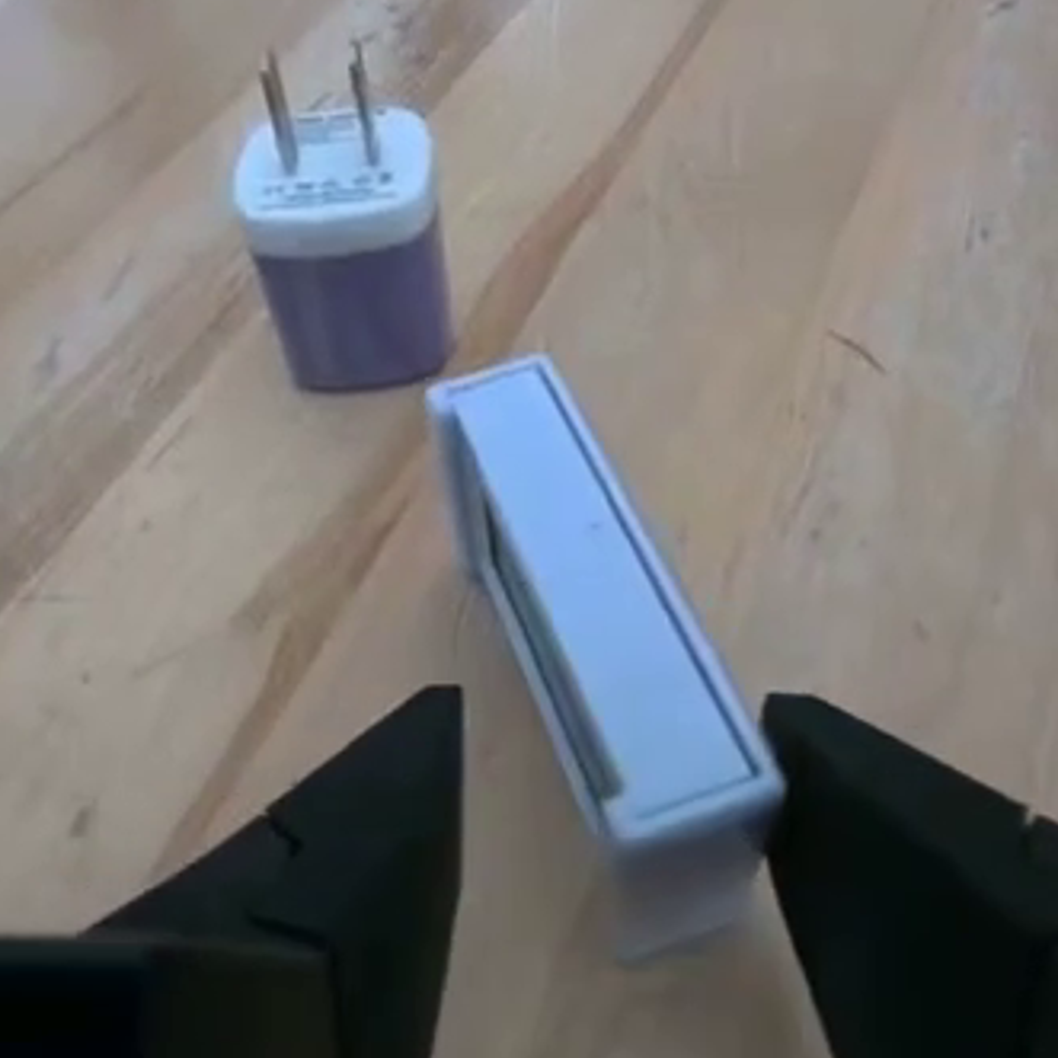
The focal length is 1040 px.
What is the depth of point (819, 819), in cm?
8.8
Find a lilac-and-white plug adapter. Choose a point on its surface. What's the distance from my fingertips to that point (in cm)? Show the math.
Where the fingertips would meet: pixel (605, 730), depth ≈ 10.9 cm
Lilac-and-white plug adapter: pixel (334, 177), depth ≈ 15.4 cm
Forward = object depth − fingertip depth = 15.4 − 10.9 = 4.5 cm
Right of the fingertips ≈ -3.6 cm
Down from the fingertips ≈ -7.5 cm
Distance = √(forward² + right² + down²) = √(4.5² + (-3.6)² + (-7.5)²) = 9.5 cm
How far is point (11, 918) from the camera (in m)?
0.122
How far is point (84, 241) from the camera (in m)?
0.210
